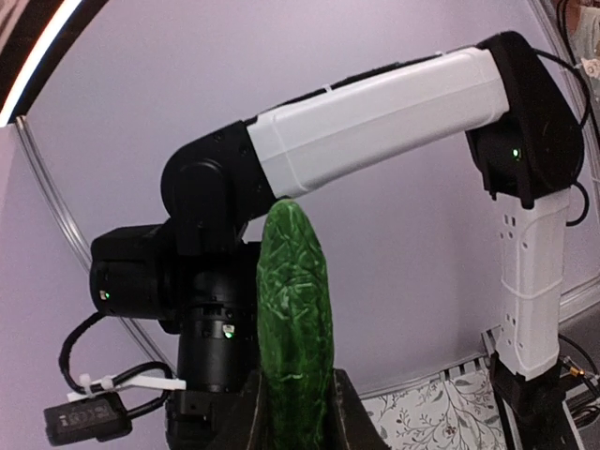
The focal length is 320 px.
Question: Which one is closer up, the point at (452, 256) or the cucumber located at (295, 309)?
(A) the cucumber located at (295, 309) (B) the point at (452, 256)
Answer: (A)

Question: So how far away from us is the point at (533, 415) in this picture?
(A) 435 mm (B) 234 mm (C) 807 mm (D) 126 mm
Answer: (B)

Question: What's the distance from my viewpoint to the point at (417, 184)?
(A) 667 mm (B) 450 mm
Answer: (B)

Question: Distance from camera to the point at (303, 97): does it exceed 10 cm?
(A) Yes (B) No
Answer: (A)

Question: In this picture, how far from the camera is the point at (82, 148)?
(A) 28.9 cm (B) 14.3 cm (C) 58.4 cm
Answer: (C)

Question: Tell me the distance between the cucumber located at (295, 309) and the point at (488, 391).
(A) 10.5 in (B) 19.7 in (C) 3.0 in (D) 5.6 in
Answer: (B)

